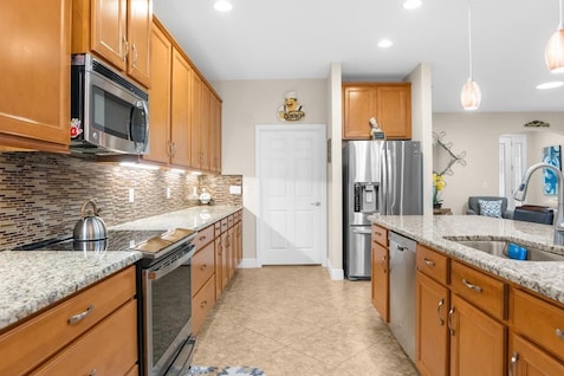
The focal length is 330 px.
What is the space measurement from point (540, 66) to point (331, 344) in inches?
178

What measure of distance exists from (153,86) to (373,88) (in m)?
3.04

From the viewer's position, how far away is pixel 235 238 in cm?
400

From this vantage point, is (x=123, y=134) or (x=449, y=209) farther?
(x=449, y=209)

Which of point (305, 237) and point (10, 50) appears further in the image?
point (305, 237)

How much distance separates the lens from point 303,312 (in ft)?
9.82

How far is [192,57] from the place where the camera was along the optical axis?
12.5ft

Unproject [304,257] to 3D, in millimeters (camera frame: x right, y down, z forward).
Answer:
(318, 976, 4647)

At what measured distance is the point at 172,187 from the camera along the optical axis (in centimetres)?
353

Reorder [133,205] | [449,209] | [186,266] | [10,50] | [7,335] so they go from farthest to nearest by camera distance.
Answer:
[449,209]
[133,205]
[186,266]
[10,50]
[7,335]

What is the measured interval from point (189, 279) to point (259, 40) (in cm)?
249

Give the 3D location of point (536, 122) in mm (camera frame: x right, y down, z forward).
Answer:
(5492, -1425, 6984)

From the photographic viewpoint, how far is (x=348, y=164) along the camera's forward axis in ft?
13.3

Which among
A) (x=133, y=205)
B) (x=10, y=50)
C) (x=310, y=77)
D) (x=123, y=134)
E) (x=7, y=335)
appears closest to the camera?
(x=7, y=335)

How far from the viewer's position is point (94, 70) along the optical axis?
1.41 meters

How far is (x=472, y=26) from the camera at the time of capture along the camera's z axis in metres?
3.11

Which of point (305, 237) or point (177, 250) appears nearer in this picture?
point (177, 250)

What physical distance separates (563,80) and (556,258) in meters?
5.05

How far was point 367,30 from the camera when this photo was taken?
3147 millimetres

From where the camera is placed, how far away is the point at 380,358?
223cm

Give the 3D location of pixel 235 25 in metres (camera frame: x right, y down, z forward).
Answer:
(-0.44, -1.54, 3.04)

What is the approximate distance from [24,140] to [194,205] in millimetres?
3231

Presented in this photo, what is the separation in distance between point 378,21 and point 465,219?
6.26ft
